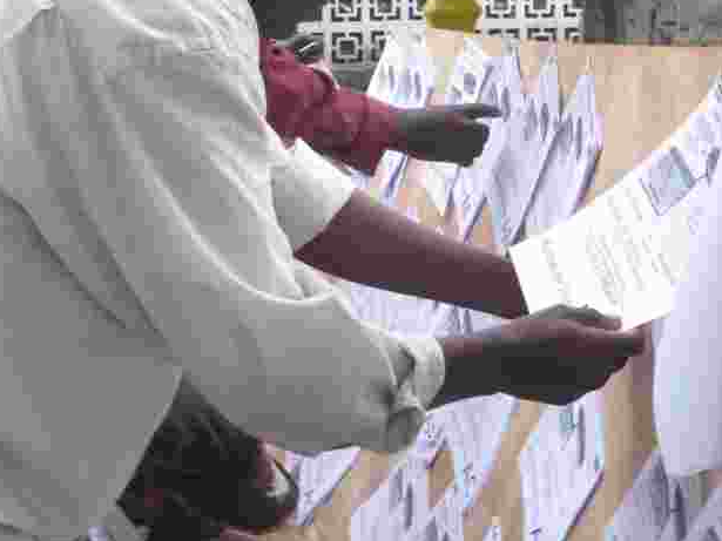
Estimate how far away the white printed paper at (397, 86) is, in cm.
266.6
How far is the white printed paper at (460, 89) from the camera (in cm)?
228.1
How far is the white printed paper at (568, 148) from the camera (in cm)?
175.5
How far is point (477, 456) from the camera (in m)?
1.981
